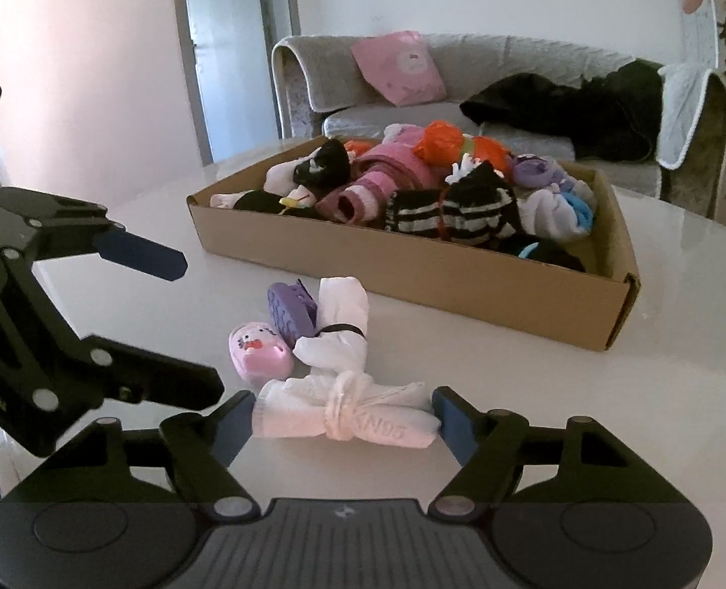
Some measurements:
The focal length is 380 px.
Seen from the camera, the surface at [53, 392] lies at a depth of 0.067 m.
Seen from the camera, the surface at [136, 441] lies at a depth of 0.075 m.
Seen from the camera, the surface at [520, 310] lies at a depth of 0.189 m.
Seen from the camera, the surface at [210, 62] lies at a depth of 1.893 m.
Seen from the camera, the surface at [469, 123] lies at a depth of 1.092 m.
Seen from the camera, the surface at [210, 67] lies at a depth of 1.916 m.
